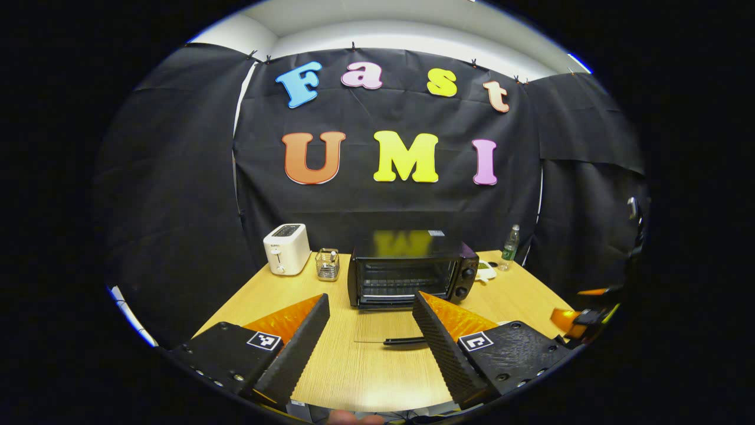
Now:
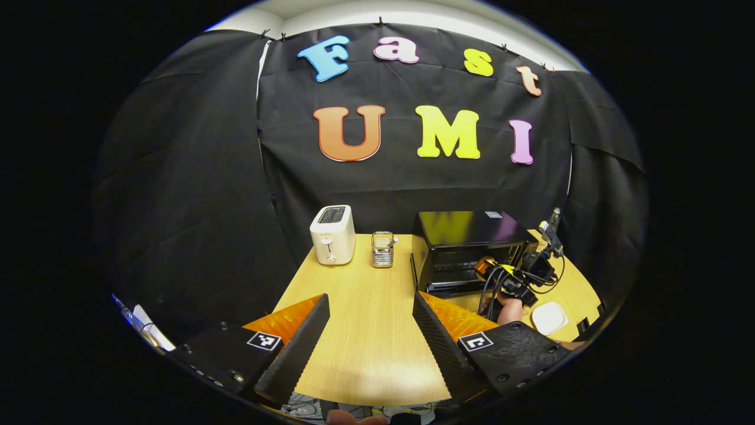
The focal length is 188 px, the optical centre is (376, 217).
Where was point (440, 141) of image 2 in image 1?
[397, 166]
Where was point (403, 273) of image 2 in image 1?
[343, 287]
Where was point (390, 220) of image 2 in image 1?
[344, 240]
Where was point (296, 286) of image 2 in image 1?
[244, 293]
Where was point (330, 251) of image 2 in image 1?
[279, 262]
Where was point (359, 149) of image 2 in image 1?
[319, 173]
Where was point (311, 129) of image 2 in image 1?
[279, 153]
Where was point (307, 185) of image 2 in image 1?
[271, 204]
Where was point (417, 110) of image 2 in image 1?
[376, 135]
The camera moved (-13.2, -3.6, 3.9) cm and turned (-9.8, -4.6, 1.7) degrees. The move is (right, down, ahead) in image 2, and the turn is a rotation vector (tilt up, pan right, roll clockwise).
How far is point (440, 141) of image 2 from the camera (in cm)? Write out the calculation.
Same point in image 1: (397, 166)
Lens distortion: too large to triangulate
Depth ~ 72.9 cm
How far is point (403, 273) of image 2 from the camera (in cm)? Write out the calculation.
Same point in image 1: (343, 287)
Lens distortion: too large to triangulate
Depth ~ 53.4 cm
